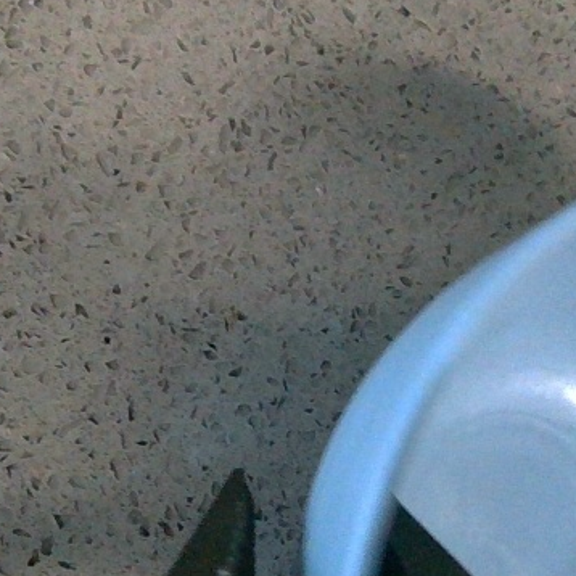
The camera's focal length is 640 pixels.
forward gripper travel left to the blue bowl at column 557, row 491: 1.0 inches.
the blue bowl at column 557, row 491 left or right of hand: Right.
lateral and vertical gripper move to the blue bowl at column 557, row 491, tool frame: Right 2.3 inches and down 0.9 inches.
